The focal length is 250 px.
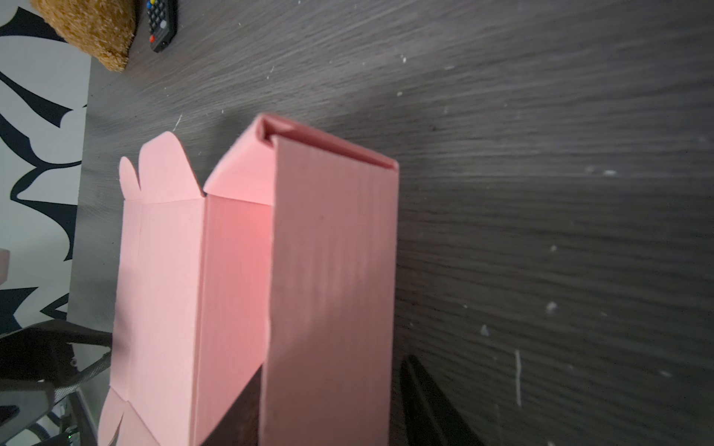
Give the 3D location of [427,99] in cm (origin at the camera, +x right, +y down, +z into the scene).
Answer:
(3.7, -5.0, 10.6)

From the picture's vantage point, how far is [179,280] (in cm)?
13.5

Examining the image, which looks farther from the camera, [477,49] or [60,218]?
[60,218]

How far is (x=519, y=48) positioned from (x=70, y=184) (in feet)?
2.584

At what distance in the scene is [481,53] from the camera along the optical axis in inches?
3.75

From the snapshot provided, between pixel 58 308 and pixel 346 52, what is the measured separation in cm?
79.0

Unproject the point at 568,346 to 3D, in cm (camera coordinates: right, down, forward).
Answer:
(7.0, 3.5, 7.7)

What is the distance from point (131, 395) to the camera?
0.589 feet

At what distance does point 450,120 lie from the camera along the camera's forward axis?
0.330 feet

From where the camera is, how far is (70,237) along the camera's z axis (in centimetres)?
54.7

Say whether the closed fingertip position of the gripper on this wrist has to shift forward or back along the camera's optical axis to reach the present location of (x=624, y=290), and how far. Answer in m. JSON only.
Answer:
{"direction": "back", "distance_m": 0.023}

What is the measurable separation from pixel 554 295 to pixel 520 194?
0.105 feet

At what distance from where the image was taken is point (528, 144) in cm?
8.5

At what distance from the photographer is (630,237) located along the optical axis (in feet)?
0.232

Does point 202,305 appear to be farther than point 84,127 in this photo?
No

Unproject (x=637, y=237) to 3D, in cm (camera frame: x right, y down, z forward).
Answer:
(8.3, 0.3, 7.0)

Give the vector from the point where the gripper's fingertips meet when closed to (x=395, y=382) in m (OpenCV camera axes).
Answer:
(0.024, 0.012, 0.013)

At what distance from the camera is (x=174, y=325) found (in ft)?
0.443

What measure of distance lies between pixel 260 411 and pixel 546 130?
0.118 meters

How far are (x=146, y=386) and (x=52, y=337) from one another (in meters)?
0.144

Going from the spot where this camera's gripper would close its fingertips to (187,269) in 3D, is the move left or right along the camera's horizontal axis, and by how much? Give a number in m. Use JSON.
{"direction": "left", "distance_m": 0.079}

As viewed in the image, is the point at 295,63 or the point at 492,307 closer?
the point at 492,307

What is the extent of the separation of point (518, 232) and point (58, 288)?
2.711ft

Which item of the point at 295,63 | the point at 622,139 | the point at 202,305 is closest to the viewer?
the point at 622,139

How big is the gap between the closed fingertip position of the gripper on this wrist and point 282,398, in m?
0.033

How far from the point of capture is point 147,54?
310 millimetres

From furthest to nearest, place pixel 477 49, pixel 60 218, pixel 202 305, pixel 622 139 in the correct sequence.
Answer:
pixel 60 218, pixel 202 305, pixel 477 49, pixel 622 139
